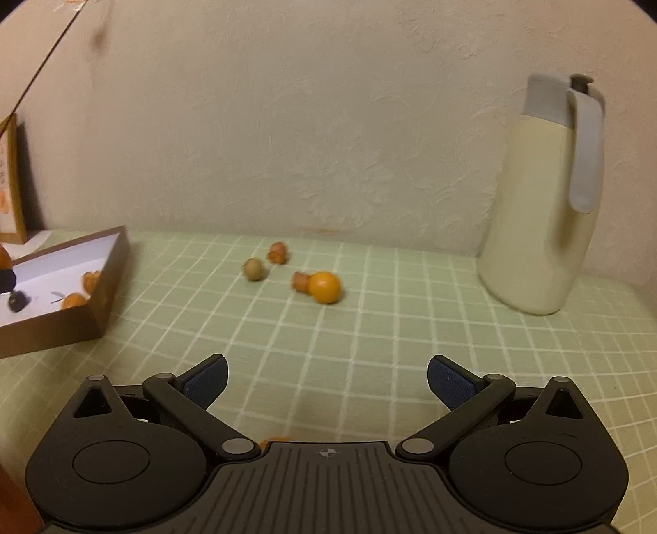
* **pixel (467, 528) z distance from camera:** 3 cm.
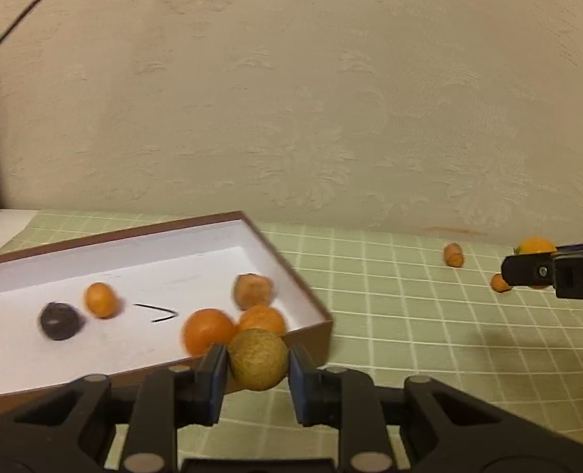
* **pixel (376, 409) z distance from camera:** 8 cm.
